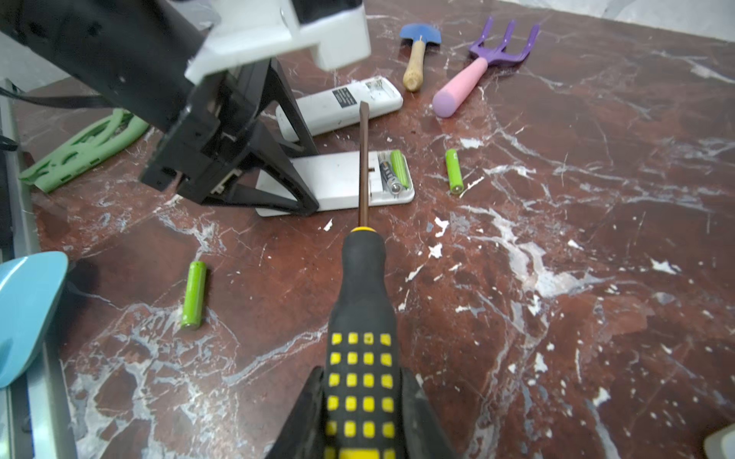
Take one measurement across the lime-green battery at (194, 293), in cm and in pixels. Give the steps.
True span ≈ 4.3 cm
Edges: (189, 329), (199, 261)
Span in the image = √((199 - 189)² + (329 - 261)²) = 69 px
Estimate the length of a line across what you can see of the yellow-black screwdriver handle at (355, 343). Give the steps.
True span ≈ 2.0 cm
Edges: (328, 345), (396, 342)
Span in the image = √((396 - 328)² + (345 - 342)²) = 68 px
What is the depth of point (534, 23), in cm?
39.8
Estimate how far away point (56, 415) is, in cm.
14.4
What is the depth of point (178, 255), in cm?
19.9
